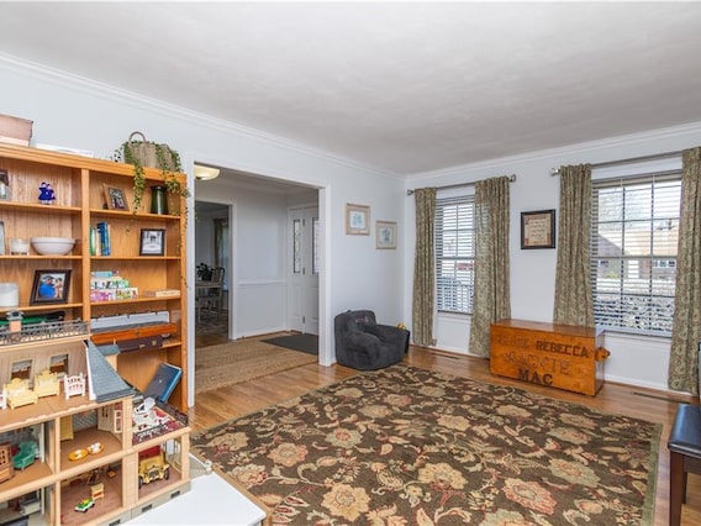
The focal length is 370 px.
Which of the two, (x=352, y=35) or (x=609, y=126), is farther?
(x=609, y=126)

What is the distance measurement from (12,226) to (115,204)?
0.59 meters

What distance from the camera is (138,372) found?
119 inches

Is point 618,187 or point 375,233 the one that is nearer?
point 618,187

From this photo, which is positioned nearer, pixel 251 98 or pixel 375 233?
pixel 251 98

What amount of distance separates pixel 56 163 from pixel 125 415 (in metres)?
1.90

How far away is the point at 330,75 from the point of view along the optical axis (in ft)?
8.50

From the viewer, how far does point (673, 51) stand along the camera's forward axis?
7.58 ft

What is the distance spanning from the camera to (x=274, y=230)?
6.69m

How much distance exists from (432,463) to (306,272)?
4.51 meters

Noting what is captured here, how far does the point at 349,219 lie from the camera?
4903 mm

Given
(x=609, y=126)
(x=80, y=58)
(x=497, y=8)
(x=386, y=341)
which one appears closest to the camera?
(x=497, y=8)

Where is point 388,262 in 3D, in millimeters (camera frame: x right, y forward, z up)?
(559, 5567, 7)

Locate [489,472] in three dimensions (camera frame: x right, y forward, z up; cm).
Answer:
(86, 234, -131)

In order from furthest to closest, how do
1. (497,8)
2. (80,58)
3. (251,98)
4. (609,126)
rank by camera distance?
1. (609,126)
2. (251,98)
3. (80,58)
4. (497,8)

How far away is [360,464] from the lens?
2403 mm

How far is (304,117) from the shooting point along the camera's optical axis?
3382mm

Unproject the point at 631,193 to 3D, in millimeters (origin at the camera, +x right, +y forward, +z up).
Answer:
(2992, 4016, 742)

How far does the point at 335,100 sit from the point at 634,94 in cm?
234

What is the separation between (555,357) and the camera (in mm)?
3814

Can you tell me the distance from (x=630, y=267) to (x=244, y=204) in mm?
5330

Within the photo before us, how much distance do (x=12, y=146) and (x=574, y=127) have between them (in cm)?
448

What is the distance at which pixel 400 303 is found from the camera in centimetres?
584
